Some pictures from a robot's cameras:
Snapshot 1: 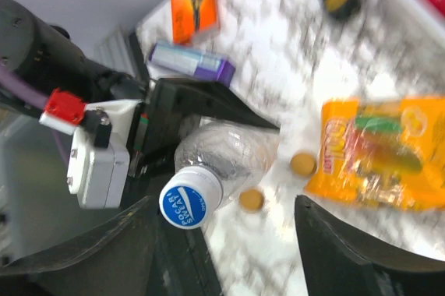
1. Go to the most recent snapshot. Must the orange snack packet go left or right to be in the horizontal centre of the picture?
left
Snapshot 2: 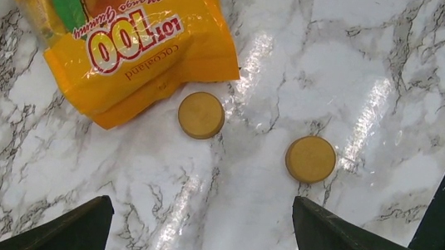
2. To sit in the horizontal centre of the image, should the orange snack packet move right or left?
right
